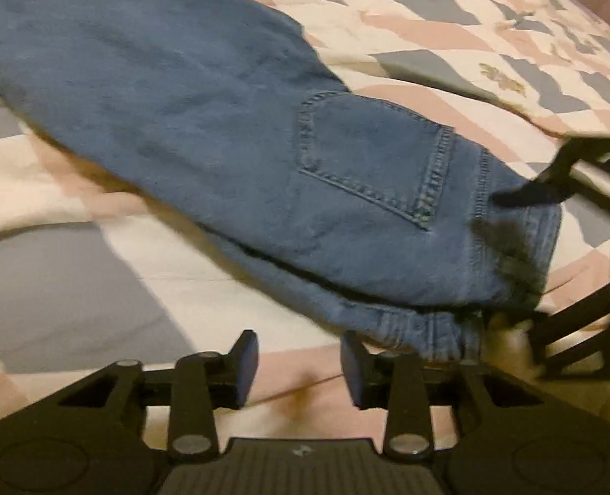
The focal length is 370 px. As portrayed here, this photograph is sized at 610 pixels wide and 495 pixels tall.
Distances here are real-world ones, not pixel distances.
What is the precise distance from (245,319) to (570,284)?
29.5 centimetres

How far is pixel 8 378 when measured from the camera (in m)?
0.17

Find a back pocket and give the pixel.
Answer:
(373, 161)

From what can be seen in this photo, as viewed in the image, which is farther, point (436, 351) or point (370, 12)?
point (370, 12)

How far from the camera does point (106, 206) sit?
9.06 inches

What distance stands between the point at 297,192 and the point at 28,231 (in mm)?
194

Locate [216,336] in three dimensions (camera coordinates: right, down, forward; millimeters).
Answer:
(-51, 51, 207)

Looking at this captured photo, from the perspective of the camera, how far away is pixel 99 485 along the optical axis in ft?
0.15

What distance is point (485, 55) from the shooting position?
438 mm

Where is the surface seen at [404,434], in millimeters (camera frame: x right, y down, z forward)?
(19, 36, 64)

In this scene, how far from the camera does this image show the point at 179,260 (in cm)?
22.6

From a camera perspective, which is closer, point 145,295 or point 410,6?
point 145,295

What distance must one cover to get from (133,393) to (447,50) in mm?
511

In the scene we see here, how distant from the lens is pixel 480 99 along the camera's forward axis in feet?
1.31

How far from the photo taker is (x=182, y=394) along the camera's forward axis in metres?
0.08

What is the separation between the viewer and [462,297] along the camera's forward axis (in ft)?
0.71

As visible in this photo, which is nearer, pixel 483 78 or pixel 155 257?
pixel 155 257

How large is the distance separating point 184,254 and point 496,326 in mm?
214
